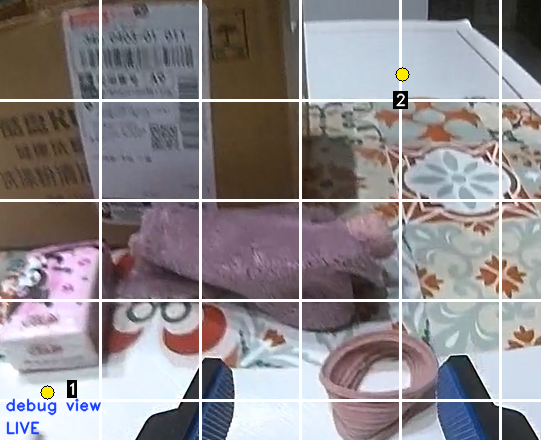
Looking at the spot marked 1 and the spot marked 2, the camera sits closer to the spot marked 1.
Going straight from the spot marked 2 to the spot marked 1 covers 43.3 cm.
